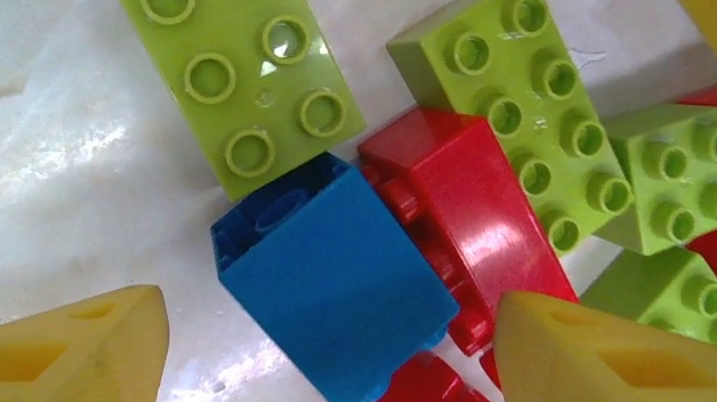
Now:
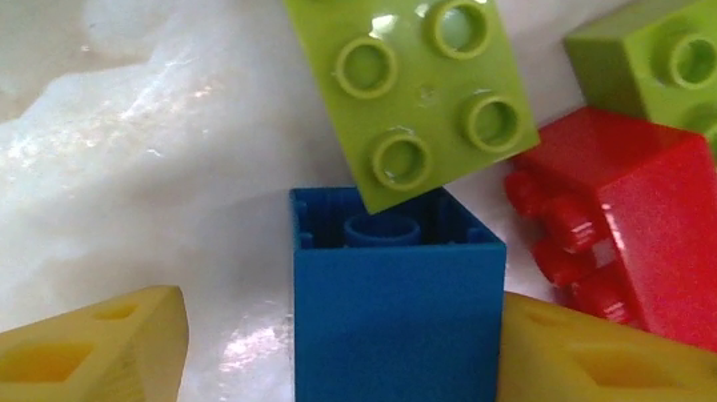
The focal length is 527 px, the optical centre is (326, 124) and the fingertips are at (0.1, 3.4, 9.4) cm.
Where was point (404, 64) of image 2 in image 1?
[242, 72]
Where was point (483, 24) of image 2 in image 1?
[303, 34]
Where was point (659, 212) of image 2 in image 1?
[461, 180]
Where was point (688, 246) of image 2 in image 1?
[487, 205]
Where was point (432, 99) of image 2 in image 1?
[269, 99]
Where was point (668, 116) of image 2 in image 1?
[463, 100]
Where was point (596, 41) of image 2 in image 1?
[404, 44]
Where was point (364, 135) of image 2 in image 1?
[215, 134]
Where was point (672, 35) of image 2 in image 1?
[456, 34]
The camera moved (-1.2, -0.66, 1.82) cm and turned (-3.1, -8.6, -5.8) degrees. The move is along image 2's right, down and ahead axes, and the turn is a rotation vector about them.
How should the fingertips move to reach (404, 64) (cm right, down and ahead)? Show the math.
In image 1: (242, 72)
Lens distortion: small
Corrected for the turn = (242, 72) rotated by (3.1, 8.6, 5.8) degrees = (328, 40)
Parallax in x = 328 - 404 = -76 px
Pixels from centre = 328 - 326 = 2 px
Depth = (focal length * move right - pixels from centre * move ahead) / parallax = (527 * (-1.2) - 2 * 1.82) / (-76) = (-632.4 - 3.64) / (-76) = -636.04 / (-76) = 8.4 cm
Right of the camera = (x - centre x) * depth / focal length = (404 - 326) * 8.4 / 527 = 1.2 cm
Down from the camera = (y - centre y) * depth / focal length = (64 - 124) * 8.4 / 527 = -1.0 cm
From the fingertips = (right, down, depth) - fingertips = (1.2, -1.0, 8.4) - (0.1, 3.4, 9.4) = (1.1, -4.4, -1.0) cm
Between the fingers? no
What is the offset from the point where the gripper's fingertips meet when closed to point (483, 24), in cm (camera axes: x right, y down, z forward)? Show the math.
In image 1: (303, 34)
Lens distortion: small
Corrected for the turn = (303, 34) rotated by (3.1, 8.6, 5.8) degrees = (393, 6)
Parallax in x = 393 - 483 = -90 px
Pixels from centre = 393 - 326 = 67 px
Depth = (focal length * move right - pixels from centre * move ahead) / parallax = (527 * (-1.2) - 67 * 1.82) / (-90) = (-632.4 - 121.94) / (-90) = -754.34 / (-90) = 8.4 cm
Right of the camera = (x - centre x) * depth / focal length = (483 - 326) * 8.4 / 527 = 2.5 cm
Down from the camera = (y - centre y) * depth / focal length = (24 - 124) * 8.4 / 527 = -1.6 cm
From the fingertips = (right, down, depth) - fingertips = (2.5, -1.6, 8.4) - (0.1, 3.4, 9.4) = (2.4, -5.0, -1.0) cm
Between the fingers? no
